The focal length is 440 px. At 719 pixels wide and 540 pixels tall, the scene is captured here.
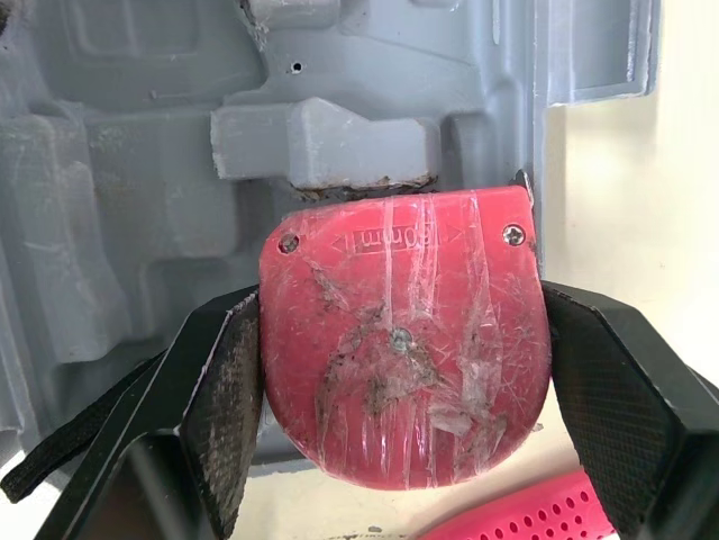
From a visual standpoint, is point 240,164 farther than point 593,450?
Yes

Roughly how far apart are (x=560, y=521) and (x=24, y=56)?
17.9 cm

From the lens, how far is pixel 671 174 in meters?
0.115

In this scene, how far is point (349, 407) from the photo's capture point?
0.080 m

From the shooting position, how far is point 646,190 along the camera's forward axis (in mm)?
115

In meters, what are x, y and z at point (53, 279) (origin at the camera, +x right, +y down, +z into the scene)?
(-0.066, 0.002, 0.094)

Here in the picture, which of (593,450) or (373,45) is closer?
(593,450)

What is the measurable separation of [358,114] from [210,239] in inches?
1.73

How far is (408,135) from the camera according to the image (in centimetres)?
9.7

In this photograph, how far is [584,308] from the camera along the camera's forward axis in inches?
2.99

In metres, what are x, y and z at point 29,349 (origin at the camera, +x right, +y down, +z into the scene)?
(-0.073, 0.017, 0.096)

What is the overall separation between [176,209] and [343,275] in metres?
0.042

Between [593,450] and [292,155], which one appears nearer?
[593,450]

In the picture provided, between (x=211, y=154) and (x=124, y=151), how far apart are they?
1.8cm

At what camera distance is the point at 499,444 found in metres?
0.080

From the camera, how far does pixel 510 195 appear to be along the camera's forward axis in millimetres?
88

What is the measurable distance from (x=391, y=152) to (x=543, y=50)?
40mm

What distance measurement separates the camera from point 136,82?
0.303 ft

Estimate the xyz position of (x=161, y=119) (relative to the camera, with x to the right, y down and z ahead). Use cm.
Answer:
(-4.3, -3.3, 9.4)

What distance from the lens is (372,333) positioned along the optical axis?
0.269 ft

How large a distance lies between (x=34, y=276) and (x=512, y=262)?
10.1 cm
